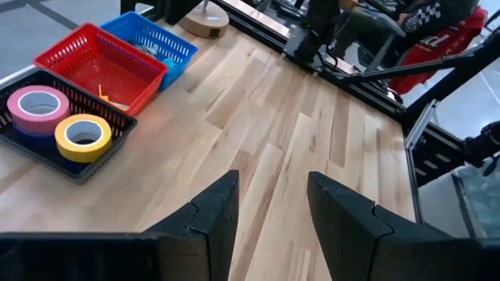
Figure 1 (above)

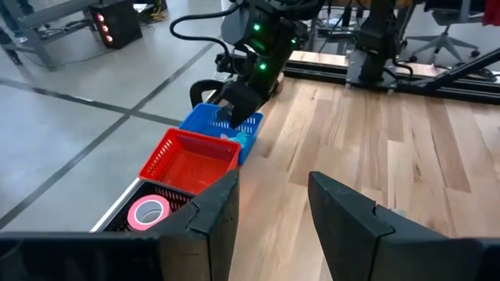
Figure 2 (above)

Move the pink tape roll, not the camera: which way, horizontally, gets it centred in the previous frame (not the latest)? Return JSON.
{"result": "right"}
